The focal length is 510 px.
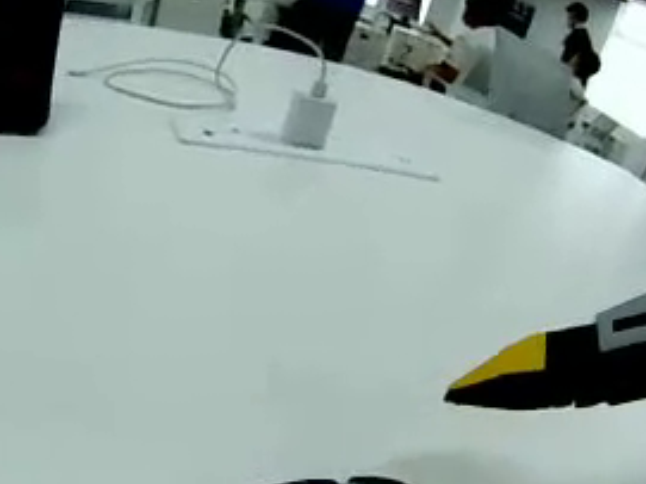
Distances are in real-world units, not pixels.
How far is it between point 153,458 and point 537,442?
0.652 ft

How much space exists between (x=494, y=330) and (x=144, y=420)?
9.41 inches

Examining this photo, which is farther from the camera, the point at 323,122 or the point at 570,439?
the point at 323,122

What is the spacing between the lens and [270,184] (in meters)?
0.408

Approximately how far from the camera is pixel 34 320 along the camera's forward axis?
0.204m

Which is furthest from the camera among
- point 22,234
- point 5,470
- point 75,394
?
point 22,234

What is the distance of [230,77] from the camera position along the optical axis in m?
0.681

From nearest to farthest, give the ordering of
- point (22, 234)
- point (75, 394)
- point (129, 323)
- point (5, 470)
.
point (5, 470)
point (75, 394)
point (129, 323)
point (22, 234)

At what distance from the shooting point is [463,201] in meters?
0.540

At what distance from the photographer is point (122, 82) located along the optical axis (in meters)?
0.531

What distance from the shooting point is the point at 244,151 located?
1.483ft

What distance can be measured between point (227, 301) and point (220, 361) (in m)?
0.046

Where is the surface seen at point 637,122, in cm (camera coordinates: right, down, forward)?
(361.5, -140.2, 489.4)

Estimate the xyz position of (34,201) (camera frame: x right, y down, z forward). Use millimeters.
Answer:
(-180, -28, 282)

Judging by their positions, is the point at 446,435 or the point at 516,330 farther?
the point at 516,330

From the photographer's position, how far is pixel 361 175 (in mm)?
495

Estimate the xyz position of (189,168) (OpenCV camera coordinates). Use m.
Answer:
(-0.105, -0.059, 0.390)

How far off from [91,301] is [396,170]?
389 mm

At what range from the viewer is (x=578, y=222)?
0.660 meters

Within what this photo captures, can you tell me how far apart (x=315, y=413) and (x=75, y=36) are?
709 mm

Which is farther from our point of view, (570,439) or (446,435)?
(570,439)

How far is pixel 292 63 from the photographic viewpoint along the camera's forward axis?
0.906 metres

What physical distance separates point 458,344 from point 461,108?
93.8 centimetres
